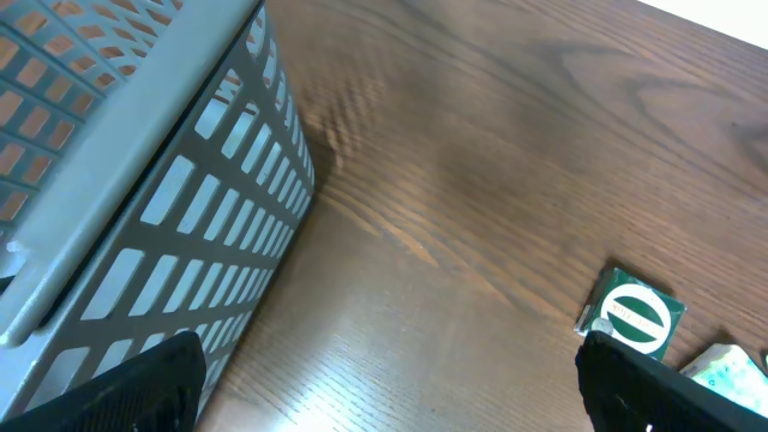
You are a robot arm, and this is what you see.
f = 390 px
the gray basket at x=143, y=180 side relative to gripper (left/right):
left
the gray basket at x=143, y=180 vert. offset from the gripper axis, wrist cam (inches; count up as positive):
1.2
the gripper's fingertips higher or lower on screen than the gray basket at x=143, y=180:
lower
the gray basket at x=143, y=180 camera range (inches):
4.6
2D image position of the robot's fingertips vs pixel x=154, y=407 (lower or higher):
higher
